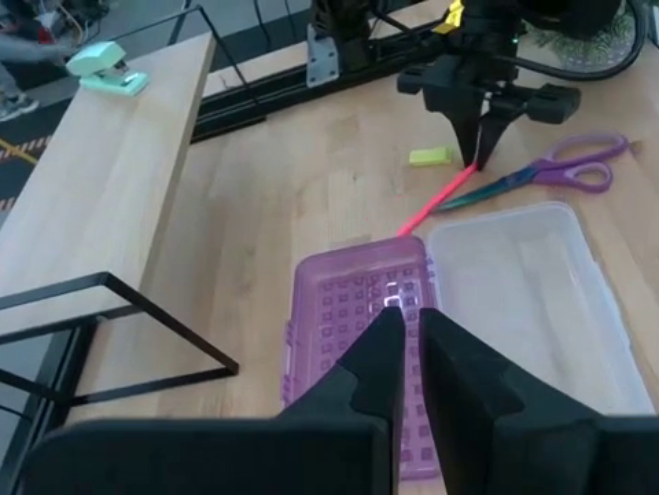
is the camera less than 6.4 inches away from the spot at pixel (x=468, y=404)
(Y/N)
Y
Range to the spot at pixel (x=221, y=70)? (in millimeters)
About 793 millimeters.
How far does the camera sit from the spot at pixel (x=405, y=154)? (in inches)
It's roughly 21.0 inches from the lens.
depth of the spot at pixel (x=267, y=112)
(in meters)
0.684 meters or so.
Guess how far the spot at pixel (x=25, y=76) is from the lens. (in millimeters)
3331 millimeters.
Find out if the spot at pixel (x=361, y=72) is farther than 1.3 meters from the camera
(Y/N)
N
